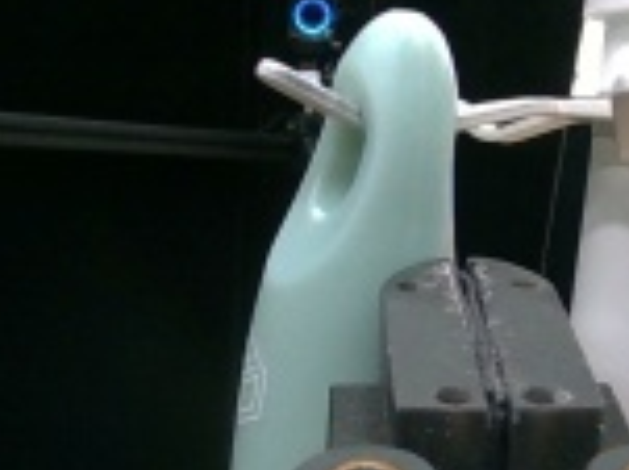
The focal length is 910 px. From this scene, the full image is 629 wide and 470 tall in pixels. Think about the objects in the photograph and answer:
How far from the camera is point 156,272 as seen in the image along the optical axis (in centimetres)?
125.8

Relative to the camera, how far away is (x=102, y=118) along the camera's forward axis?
1.17 metres

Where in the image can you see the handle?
(343,293)

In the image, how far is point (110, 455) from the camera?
4.067ft

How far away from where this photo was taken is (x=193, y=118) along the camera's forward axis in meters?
1.27

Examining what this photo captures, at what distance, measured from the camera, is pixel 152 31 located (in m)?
1.22

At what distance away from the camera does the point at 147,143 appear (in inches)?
46.14

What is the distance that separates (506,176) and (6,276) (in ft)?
2.37

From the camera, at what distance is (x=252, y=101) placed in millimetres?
1337

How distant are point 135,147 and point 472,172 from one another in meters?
0.51

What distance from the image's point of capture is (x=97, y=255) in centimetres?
119.4

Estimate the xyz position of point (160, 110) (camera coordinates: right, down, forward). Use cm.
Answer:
(-19.6, -16.1, 122.8)

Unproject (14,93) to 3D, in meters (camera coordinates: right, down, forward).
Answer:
(-0.338, -0.159, 1.092)
